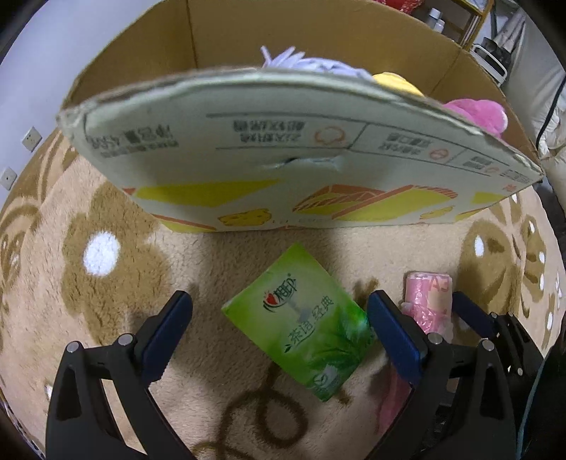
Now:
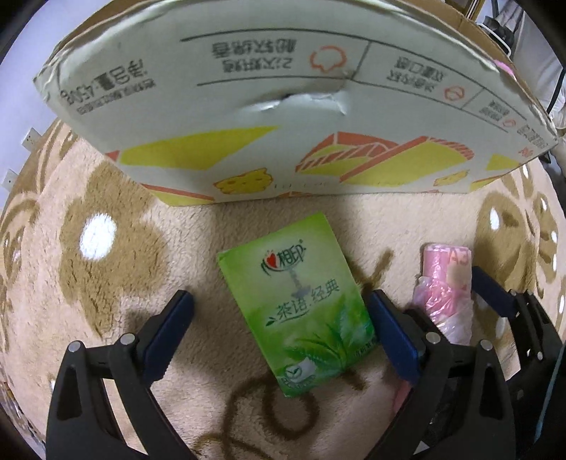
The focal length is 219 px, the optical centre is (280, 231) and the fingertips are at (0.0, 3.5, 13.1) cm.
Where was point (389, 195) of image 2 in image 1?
[377, 228]
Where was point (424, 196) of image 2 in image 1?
[411, 227]
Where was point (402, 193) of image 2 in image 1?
[390, 225]
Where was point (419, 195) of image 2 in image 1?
[405, 226]
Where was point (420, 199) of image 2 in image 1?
[407, 230]
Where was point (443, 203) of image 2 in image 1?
[428, 233]
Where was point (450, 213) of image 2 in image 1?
[435, 242]
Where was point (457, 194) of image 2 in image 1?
[444, 224]
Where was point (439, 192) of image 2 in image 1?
[425, 224]
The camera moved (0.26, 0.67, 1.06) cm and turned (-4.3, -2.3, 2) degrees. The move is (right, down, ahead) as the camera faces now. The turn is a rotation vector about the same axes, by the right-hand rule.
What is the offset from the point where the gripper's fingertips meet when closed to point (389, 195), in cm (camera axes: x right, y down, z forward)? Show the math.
In image 1: (377, 228)
Lens distortion: too large to triangulate
Depth ≈ 11.1 cm
Right of the camera ≈ 6.1 cm
Down from the camera ≈ -2.0 cm
From the fingertips = (right, down, depth) − fingertips = (6.1, -2.0, 11.1) − (0.0, 3.5, 13.1) = (6.1, -5.5, -2.0) cm
Between the fingers? no
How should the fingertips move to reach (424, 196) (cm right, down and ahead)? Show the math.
In image 1: (411, 227)
Lens distortion: too large to triangulate
Depth ≈ 11.2 cm
Right of the camera ≈ 8.9 cm
Down from the camera ≈ -2.1 cm
From the fingertips = (right, down, depth) − fingertips = (8.9, -2.1, 11.2) − (0.0, 3.5, 13.1) = (8.9, -5.6, -1.9) cm
Between the fingers? no
